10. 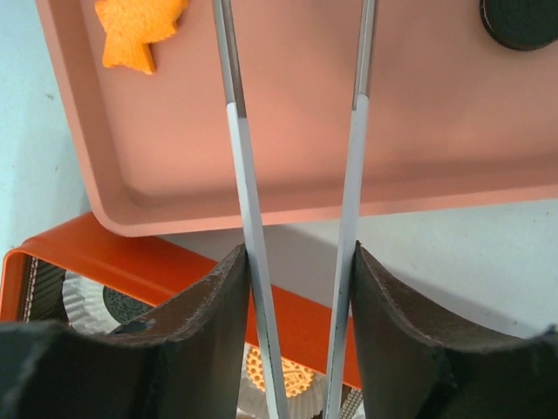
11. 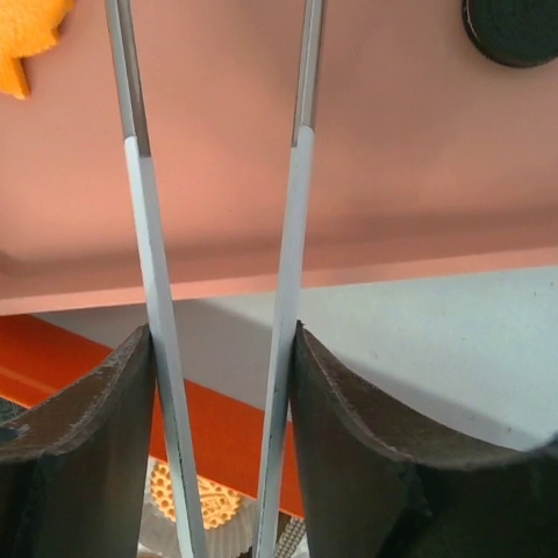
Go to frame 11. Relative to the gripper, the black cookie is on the right.
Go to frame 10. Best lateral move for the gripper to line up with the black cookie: right.
